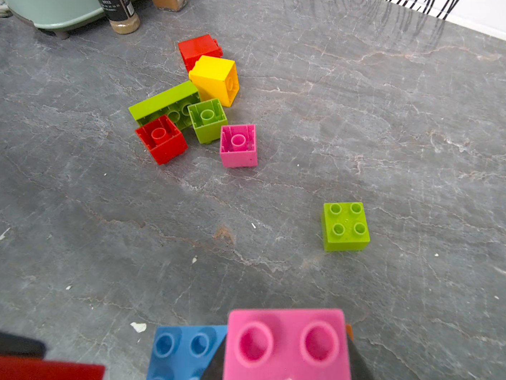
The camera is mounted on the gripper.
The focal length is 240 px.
In a NumPy image array indexed as img[row, col] with row 0 at the top, is the row index of the pink brick at <286, 372> smaller than that of the green brick at <343, 220>? Format: JSON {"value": "no"}
Reading the image line by line, starting at the top like a page of text, which of the lime brick at <207, 114> or the blue brick at <185, 346> comes later? Format: JSON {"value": "the blue brick"}
Would denying that the lime brick at <207, 114> is to the right of the pink brick at <286, 372> be a mistake? Format: JSON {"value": "no"}
Consider two statements: the lime brick at <207, 114> is to the right of the green brick at <343, 220>, and the lime brick at <207, 114> is to the left of the green brick at <343, 220>. Which statement holds, the first claim or the second claim? Format: JSON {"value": "the second claim"}
If the camera focused exactly on the blue brick at <185, 346>, would the lime brick at <207, 114> be blurred because it lies in front of the focus or behind the focus? Format: JSON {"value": "behind the focus"}
Scanning this photo from bottom to top, which do you reach first, the lime brick at <207, 114> or the green brick at <343, 220>? Format: JSON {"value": "the green brick"}
